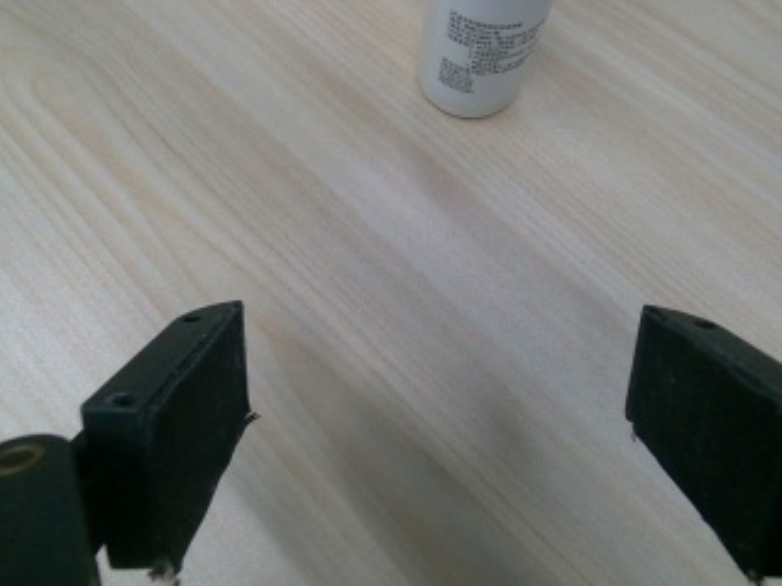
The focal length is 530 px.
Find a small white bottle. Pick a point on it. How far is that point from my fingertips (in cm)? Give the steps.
Where the fingertips would meet: at (427, 323), depth ≈ 11.2 cm
Small white bottle: at (482, 30), depth ≈ 12.4 cm
Forward = object depth - fingertip depth = 12.4 - 11.2 = 1.2 cm
Right of the fingertips ≈ 1.4 cm
Down from the fingertips ≈ -6.8 cm
Total distance = √(forward² + right² + down²) = √(1.2² + 1.4² + (-6.8)²) = 7.0 cm
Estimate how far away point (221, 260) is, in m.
0.140
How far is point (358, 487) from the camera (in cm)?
12.6
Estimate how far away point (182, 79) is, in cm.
15.5
